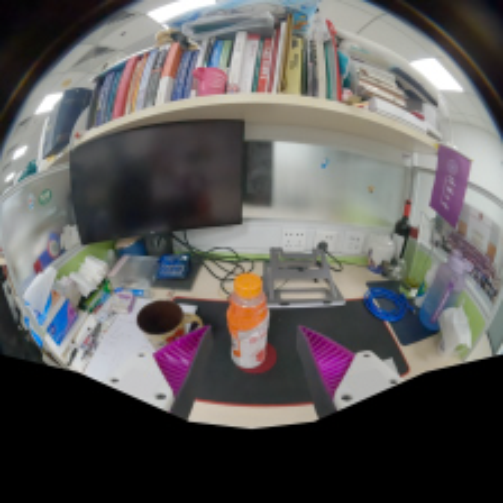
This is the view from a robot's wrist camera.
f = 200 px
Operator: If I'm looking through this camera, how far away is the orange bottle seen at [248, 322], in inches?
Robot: I'd estimate 10.1 in.
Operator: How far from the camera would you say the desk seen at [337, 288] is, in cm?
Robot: 54.5 cm, roughly.
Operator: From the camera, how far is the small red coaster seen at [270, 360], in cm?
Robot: Approximately 34.1 cm.
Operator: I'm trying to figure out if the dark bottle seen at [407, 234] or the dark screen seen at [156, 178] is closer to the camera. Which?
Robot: That would be the dark screen.
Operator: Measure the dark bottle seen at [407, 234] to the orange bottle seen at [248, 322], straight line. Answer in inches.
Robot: Just about 26.2 in.
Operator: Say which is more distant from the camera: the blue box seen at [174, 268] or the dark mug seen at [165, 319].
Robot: The blue box.
